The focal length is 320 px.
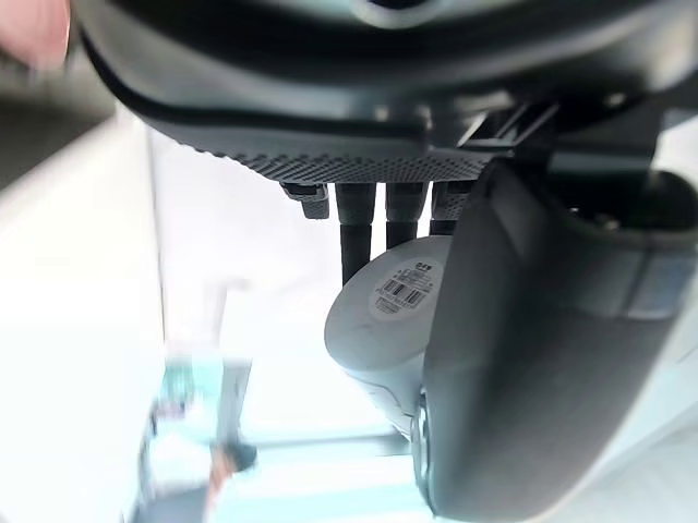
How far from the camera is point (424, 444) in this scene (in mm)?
79

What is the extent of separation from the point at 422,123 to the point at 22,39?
446 millimetres

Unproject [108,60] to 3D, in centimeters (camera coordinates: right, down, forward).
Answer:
(-3.7, -3.1, 4.6)

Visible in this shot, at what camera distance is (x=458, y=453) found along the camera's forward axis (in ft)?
0.21

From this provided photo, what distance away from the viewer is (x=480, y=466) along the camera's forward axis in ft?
0.20

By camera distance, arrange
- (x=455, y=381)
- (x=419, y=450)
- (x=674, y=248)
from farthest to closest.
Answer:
(x=419, y=450) → (x=455, y=381) → (x=674, y=248)

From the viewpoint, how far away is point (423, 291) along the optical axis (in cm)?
11.5

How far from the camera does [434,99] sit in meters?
0.05

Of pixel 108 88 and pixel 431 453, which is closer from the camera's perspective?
pixel 108 88

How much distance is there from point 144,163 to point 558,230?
0.76 metres

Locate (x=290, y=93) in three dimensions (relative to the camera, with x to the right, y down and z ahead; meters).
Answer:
(-0.011, -0.027, 0.047)

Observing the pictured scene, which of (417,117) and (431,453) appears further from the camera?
(431,453)

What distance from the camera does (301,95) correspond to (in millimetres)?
47

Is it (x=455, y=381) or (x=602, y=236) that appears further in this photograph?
(x=455, y=381)

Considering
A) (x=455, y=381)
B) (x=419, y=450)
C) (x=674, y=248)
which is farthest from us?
(x=419, y=450)

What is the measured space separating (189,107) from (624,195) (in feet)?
0.21

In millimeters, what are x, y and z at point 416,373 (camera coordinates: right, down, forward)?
(15, 28, 95)

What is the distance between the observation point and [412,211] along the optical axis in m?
0.14

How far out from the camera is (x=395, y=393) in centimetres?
9.9

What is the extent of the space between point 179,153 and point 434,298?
2.252 ft

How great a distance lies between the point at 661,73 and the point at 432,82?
0.03 m

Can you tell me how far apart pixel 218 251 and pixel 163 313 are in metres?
0.23

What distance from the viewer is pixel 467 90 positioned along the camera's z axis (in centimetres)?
4.5
